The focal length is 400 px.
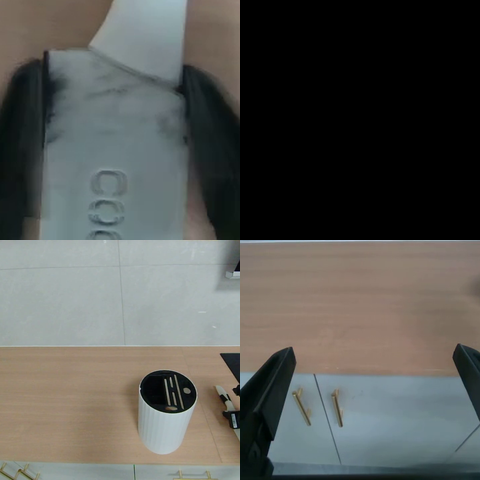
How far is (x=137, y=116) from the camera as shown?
12.1cm

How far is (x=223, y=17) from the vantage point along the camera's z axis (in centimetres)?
15.2

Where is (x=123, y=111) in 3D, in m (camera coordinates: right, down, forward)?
(0.001, -0.003, 0.121)

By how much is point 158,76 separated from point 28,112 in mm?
42

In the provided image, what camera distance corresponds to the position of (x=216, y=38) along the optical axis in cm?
15.2

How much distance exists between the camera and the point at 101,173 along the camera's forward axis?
12.2 cm

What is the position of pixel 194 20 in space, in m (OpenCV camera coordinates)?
(0.028, -0.038, 0.150)

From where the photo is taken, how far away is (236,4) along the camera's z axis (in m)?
0.15

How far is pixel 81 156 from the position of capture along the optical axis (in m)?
0.12

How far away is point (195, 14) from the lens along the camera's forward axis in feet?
0.49

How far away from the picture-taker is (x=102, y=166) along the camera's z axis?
12.2cm

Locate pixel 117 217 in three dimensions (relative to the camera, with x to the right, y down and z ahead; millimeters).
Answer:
(-1, 29, 122)

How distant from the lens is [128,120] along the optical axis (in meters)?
0.12
